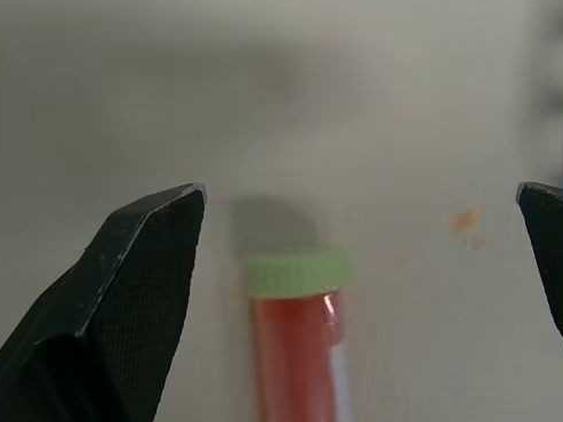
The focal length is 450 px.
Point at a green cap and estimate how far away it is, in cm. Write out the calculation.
Position in the image: (310, 273)
Edge pixels: (297, 253), (302, 295)
Span in the image = √((302 − 297)² + (295 − 253)²) = 42 px
True span ≈ 1.3 cm
Depth = focal length × true span / span in the image = 450 × 1.3 / 42 = 13.9 cm
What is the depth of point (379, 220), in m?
0.168
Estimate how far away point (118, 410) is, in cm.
6.2
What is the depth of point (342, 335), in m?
0.157
